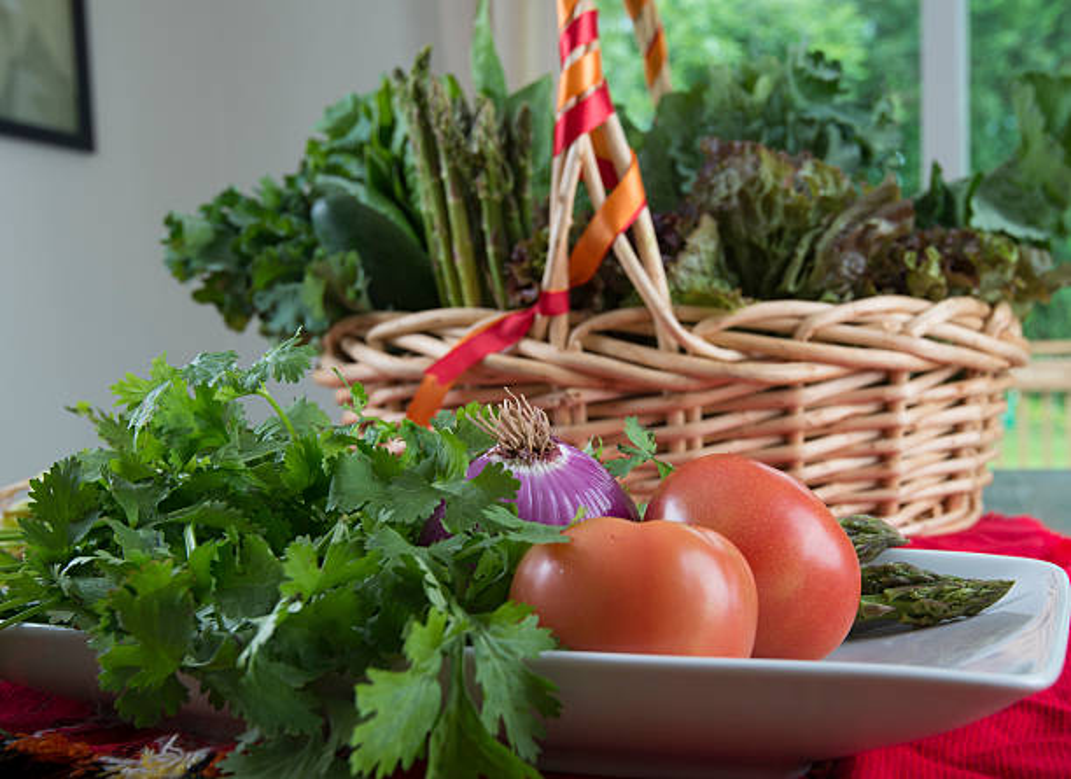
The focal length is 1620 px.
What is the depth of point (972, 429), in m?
0.911
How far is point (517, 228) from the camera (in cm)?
89.3
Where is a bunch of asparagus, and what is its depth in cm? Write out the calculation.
Pixel: (468, 182)
Edges: (429, 49), (487, 305)
Span in the image = sqrt((487 - 429)^2 + (305 - 49)^2) = 262 px
Actual span: about 14.4 cm
Distance from the camera = focal length * actual span / span in the image = 1620 * 14.4 / 262 = 89.0 cm
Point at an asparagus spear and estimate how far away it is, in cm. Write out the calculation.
Pixel: (429, 177)
Edges: (417, 55), (448, 305)
Span in the image = sqrt((448 - 417)^2 + (305 - 55)^2) = 252 px
Actual span: about 14.0 cm
Distance from the camera = focal length * actual span / span in the image = 1620 * 14.0 / 252 = 90.0 cm
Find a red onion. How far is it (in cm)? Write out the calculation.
Pixel: (545, 473)
Edges: (476, 457), (634, 503)
Span in the image = sqrt((634 - 476)^2 + (503 - 457)^2) = 165 px
Actual span: about 6.2 cm
Distance from the camera = focal length * actual span / span in the image = 1620 * 6.2 / 165 = 60.9 cm
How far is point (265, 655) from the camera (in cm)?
52.2
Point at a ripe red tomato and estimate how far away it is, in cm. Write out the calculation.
Pixel: (641, 589)
Edges: (513, 576), (756, 603)
Span in the image = sqrt((756 - 513)^2 + (603 - 576)^2) = 244 px
Actual span: about 8.2 cm
Distance from the camera = focal length * actual span / span in the image = 1620 * 8.2 / 244 = 54.4 cm
